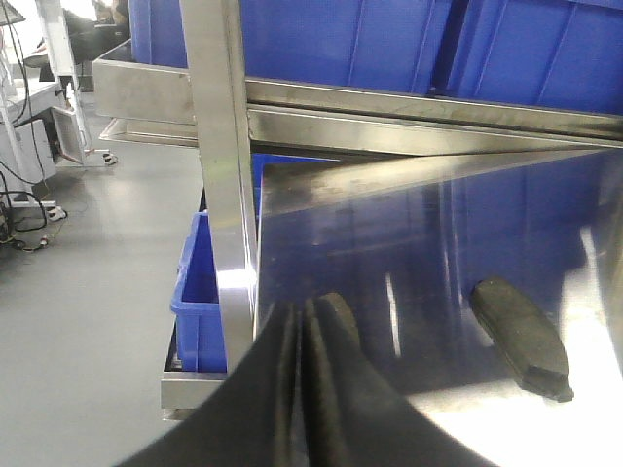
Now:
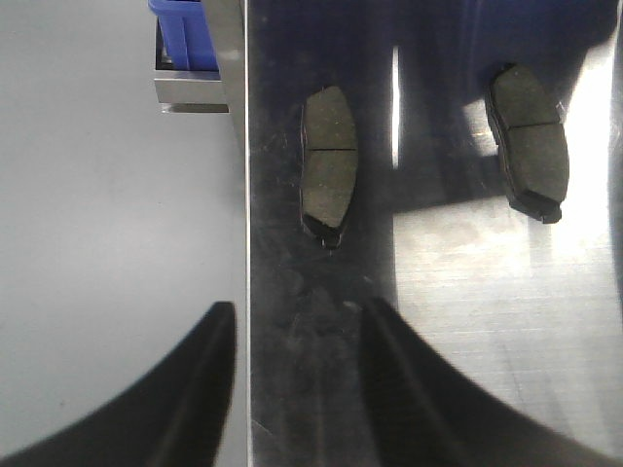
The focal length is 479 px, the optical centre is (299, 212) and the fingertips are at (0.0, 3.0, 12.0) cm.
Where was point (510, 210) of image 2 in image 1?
[521, 391]
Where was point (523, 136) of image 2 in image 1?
[511, 325]
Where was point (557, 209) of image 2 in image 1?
[567, 387]
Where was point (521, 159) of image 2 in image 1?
[515, 342]
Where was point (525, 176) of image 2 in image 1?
[523, 355]
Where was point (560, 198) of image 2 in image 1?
[565, 372]
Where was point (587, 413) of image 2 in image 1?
out of view
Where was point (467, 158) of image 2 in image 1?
[466, 348]
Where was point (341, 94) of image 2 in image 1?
[340, 298]
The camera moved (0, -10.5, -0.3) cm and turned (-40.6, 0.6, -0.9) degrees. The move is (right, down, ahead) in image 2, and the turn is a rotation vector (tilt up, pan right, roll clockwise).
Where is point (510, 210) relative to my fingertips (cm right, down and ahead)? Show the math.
Same point in image 1: (521, 391)
Lens distortion: small
With the camera's turn undone = (521, 391) rotated by (40.6, -0.6, 0.9) degrees = (514, 40)
Parallax in y = 40 − 210 = -170 px
Pixels from centre = 40 − 212 = -172 px
Depth = (focal length × move down − pixels from centre × move ahead) / parallax = (479 × (-10.5) − (-172) × (-0.3)) / (-170) = (-5029.5 − 51.6) / (-170) = -5081.1 / (-170) = 29.9 cm
Right of the camera ≈ 13.0 cm
Down from the camera ≈ -0.1 cm
From the fingertips = (right, down, depth) − fingertips = (13.0, -0.1, 29.9) − (0.0, 3.0, 12.0) = (13.0, -3.1, 17.9) cm
If I closed now, would that point be between the fingertips? no
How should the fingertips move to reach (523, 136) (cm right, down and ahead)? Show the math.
Same point in image 1: (511, 325)
Lens distortion: small
With the camera's turn undone = (511, 325) rotated by (40.6, -0.6, 0.9) degrees = (525, -31)
Parallax in y = -31 − 136 = -167 px
Pixels from centre = -31 − 212 = -243 px
Depth = (focal length × move down − pixels from centre × move ahead) / parallax = (479 × (-10.5) − (-243) × (-0.3)) / (-167) = (-5029.5 − 72.9) / (-167) = -5102.4 / (-167) = 30.6 cm
Right of the camera ≈ 14.1 cm
Down from the camera ≈ -4.8 cm
From the fingertips = (right, down, depth) − fingertips = (14.1, -4.8, 30.6) − (0.0, 3.0, 12.0) = (14.1, -7.8, 18.6) cm
If I closed now, would that point be between the fingertips? no
